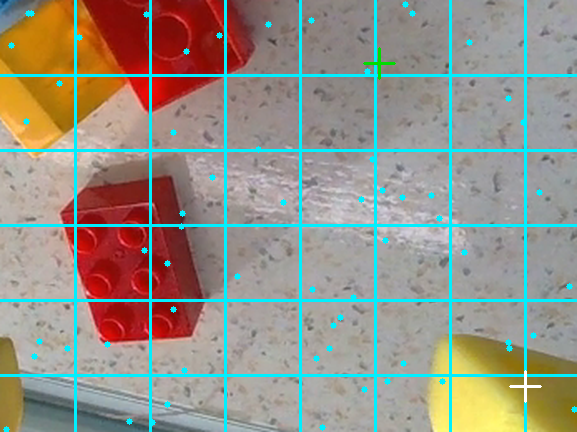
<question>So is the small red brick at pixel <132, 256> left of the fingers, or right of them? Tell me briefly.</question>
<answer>The answer is left.</answer>
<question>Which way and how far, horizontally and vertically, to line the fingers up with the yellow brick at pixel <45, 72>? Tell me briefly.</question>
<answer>Shift 4.7cm left and 0.8cm up.</answer>
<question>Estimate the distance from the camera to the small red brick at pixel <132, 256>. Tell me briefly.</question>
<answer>I'd estimate 19.9cm.</answer>
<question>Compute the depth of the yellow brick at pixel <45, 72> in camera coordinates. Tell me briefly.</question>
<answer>It's 17.6cm away.</answer>
